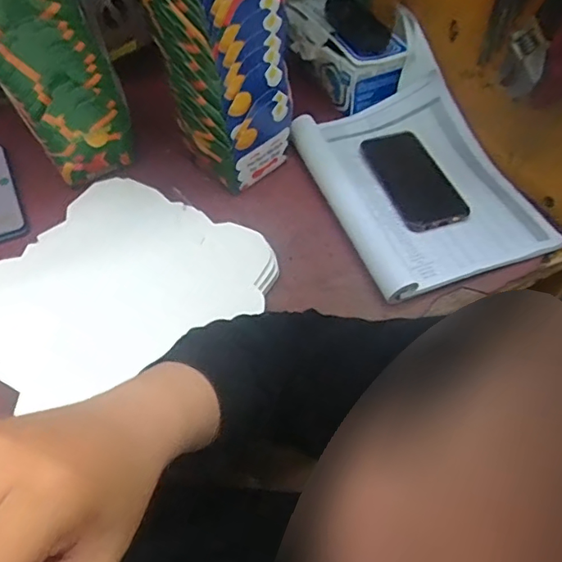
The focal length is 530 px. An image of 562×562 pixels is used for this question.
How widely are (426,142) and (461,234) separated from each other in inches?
6.24

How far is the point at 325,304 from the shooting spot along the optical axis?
0.57m

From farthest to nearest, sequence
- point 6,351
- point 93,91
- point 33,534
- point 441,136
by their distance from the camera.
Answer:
point 441,136
point 93,91
point 6,351
point 33,534

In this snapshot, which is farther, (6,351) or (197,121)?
(197,121)

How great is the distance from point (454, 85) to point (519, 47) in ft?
0.53

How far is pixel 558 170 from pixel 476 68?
156mm

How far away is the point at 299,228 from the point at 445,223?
165 millimetres

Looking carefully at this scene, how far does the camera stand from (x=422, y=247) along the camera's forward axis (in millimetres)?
587

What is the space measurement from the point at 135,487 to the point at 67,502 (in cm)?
4.0

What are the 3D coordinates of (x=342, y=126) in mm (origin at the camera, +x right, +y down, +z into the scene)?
(82, -204, 705)

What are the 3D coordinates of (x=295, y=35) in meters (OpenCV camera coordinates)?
(0.021, -0.360, 0.783)

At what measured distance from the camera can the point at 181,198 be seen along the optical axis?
628 mm

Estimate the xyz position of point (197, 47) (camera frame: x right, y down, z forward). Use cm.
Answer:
(-7.8, -21.9, 50.0)

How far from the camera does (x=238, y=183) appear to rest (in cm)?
65.2

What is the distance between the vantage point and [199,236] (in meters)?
0.59

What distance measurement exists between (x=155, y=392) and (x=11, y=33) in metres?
0.39

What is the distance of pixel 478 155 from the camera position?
68.1cm

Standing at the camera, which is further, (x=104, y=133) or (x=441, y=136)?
(x=441, y=136)

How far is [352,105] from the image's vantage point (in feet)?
2.38

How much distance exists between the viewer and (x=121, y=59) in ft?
2.57

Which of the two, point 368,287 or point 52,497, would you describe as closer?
point 52,497

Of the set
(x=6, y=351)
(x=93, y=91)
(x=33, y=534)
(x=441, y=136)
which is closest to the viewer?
(x=33, y=534)

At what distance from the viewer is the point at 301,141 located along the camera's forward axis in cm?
68.1
